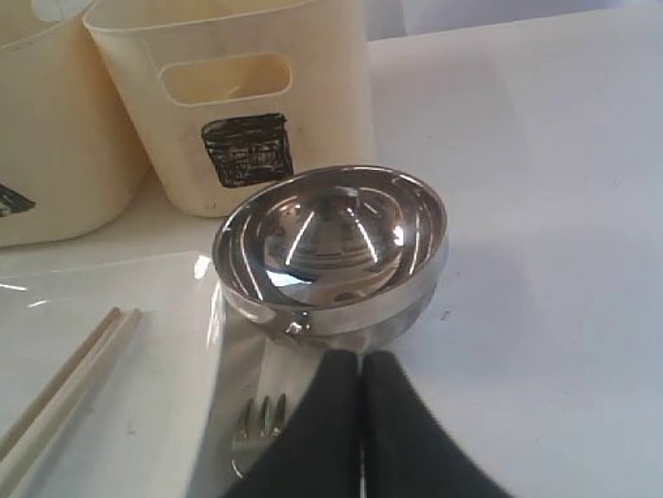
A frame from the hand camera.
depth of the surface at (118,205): 50.2 centimeters.
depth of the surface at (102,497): 31.4 centimeters.
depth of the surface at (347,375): 10.4 centimeters.
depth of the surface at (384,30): 75.6 centimeters.
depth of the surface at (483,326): 36.0 centimeters.
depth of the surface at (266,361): 36.6 centimeters.
